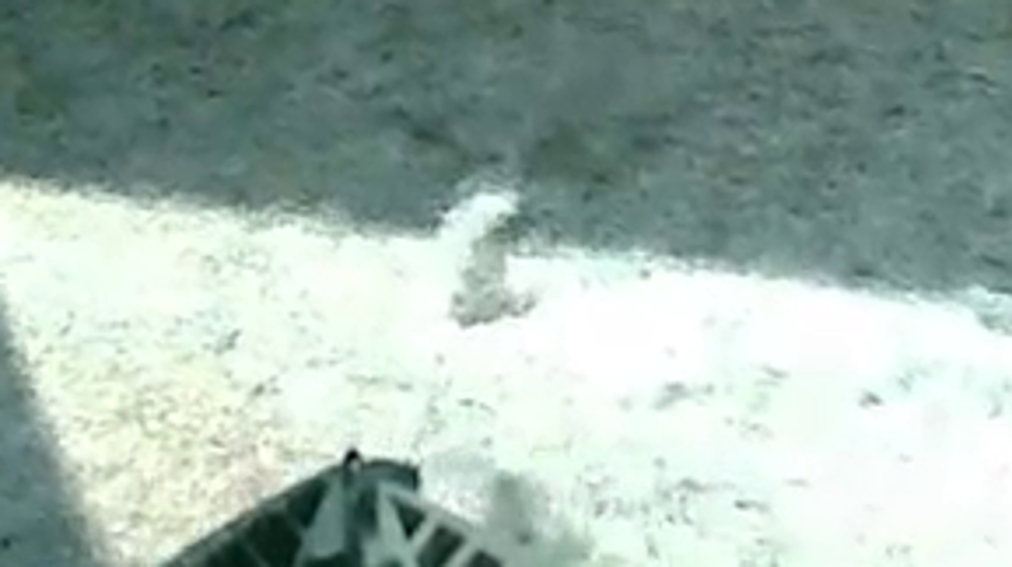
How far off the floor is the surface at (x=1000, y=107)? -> about 0.0 centimetres
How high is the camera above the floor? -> about 20.2 centimetres
